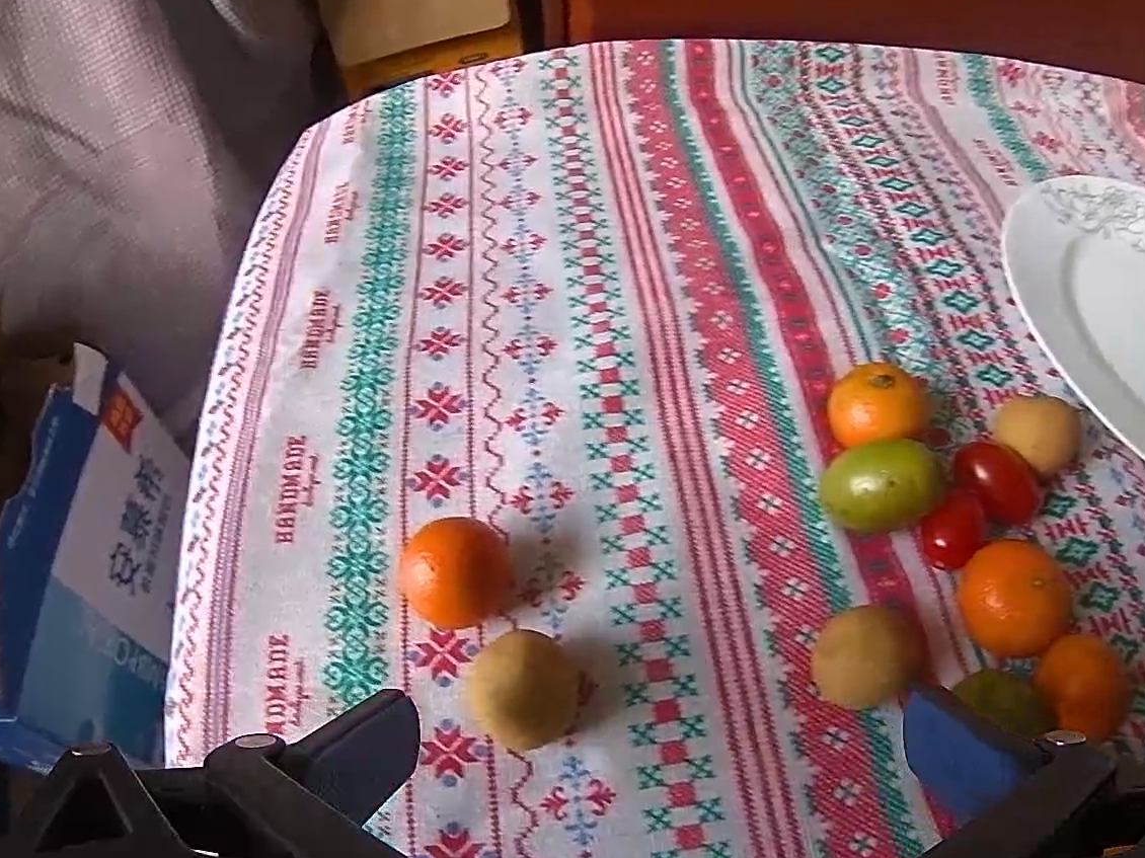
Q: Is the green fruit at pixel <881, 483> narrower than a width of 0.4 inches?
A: no
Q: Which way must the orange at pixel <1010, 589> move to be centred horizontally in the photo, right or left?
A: left
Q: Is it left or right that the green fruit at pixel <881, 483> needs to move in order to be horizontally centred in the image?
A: left
